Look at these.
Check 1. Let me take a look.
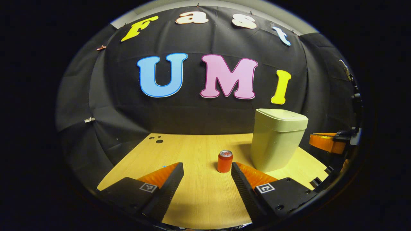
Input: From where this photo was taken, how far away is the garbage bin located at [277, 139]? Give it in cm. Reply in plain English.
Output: Estimated at 26.7 cm.
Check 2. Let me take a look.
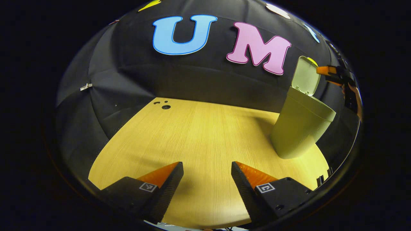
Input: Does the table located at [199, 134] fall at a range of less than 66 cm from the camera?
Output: yes
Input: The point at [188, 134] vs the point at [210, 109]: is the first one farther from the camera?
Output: no
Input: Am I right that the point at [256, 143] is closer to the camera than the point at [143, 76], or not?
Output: yes
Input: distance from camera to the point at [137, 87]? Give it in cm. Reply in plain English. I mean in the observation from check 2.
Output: Roughly 55.1 cm from the viewpoint.
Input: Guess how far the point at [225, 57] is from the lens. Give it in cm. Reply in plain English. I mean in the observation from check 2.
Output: About 42.8 cm.
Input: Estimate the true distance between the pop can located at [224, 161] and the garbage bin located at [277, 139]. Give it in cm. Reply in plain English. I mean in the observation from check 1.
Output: They're about 21.7 cm apart.
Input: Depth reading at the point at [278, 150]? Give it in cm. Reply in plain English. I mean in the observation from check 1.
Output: Its depth is about 28.0 cm.
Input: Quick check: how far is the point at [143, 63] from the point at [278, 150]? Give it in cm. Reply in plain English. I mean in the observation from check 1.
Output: Around 88.3 cm, point to point.
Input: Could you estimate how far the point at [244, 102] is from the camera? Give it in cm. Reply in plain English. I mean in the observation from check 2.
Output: I'd say 62.7 cm.
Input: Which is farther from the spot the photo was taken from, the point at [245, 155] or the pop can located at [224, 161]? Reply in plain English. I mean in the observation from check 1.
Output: The farther one is the point at [245, 155].
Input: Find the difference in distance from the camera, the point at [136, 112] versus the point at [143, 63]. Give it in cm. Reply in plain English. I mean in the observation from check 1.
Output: Estimated 14.0 cm.
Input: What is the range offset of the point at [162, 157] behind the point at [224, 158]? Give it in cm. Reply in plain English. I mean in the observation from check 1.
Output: The point at [162, 157] sits 11.9 cm further back.
